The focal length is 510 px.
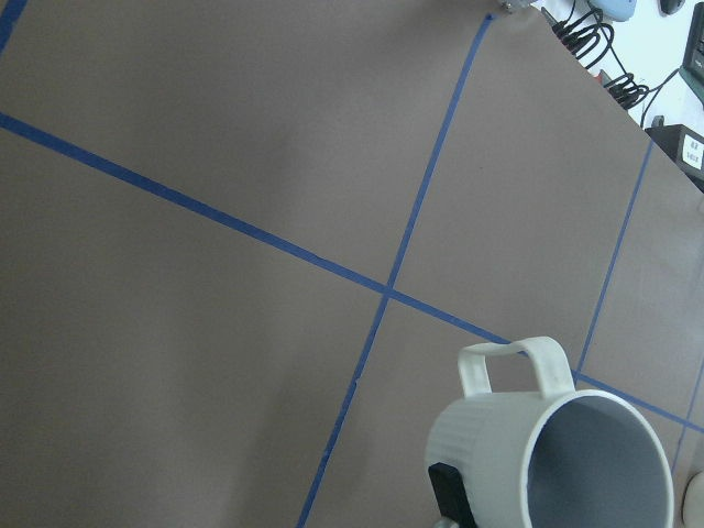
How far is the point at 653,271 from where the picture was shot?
869 millimetres

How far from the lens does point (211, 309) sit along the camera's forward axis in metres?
0.462

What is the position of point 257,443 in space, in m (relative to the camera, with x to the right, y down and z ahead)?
(-0.092, 0.173, 0.499)

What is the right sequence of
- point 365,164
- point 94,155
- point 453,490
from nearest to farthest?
point 453,490
point 94,155
point 365,164

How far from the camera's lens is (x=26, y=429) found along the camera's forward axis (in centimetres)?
39.2

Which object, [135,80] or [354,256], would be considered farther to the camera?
[354,256]

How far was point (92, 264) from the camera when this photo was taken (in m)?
0.407

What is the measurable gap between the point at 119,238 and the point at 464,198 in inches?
15.18

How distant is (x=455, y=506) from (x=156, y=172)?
33.9cm

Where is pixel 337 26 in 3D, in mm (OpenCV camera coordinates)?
(-15, -236, 502)

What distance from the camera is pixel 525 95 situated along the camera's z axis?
0.654 meters

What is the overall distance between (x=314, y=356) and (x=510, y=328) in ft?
0.978

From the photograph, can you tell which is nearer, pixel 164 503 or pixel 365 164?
pixel 164 503

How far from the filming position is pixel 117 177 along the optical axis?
0.411 metres

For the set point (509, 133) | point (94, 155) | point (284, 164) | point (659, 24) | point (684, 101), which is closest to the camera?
point (94, 155)

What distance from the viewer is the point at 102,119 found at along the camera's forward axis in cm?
40.1

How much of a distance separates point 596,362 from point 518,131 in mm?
394

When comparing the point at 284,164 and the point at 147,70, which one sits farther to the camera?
the point at 284,164

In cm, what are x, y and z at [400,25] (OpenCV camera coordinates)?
(5.1, -25.6, 54.2)

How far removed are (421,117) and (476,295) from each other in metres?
0.230

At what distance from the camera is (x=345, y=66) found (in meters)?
0.511

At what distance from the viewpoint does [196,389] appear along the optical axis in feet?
1.513

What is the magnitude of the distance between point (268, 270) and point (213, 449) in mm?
174
